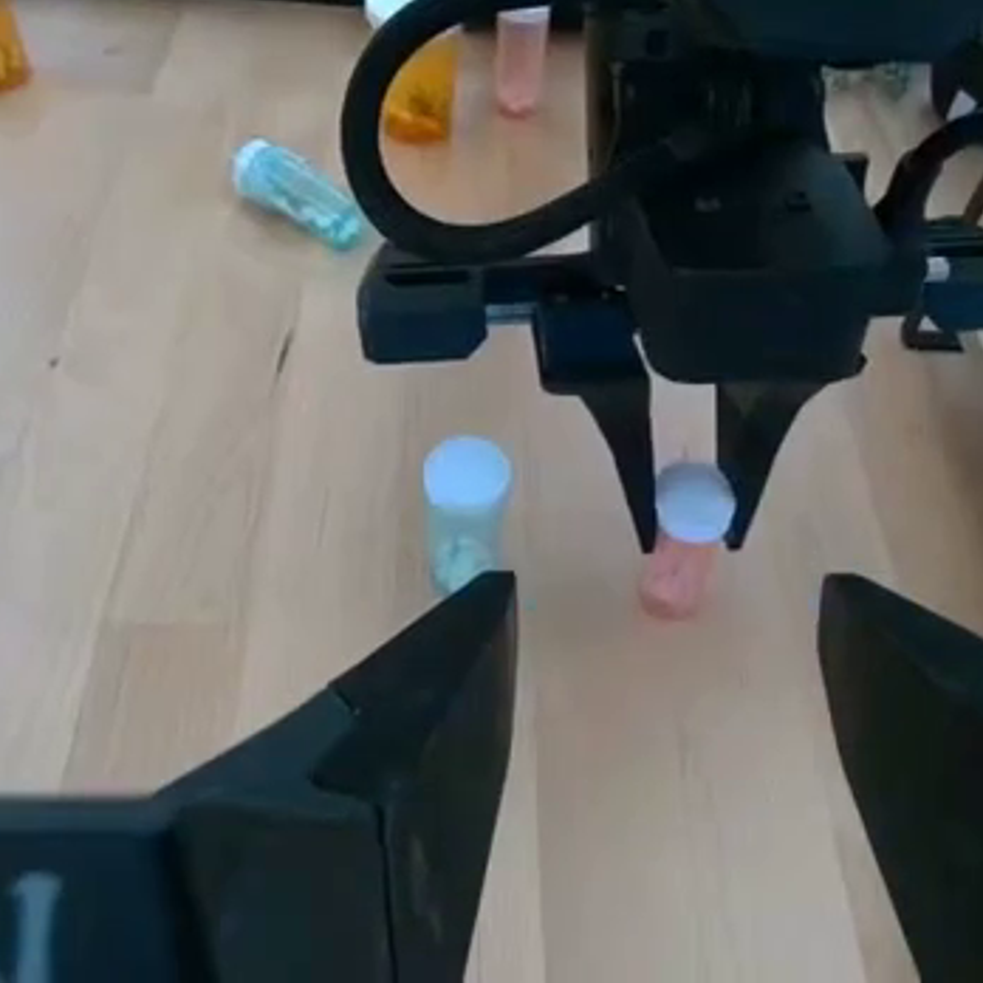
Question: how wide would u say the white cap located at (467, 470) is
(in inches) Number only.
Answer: 1.0

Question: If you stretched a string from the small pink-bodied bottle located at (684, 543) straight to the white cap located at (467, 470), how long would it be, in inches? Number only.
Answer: 2.8

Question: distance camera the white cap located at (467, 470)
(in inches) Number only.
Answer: 11.0

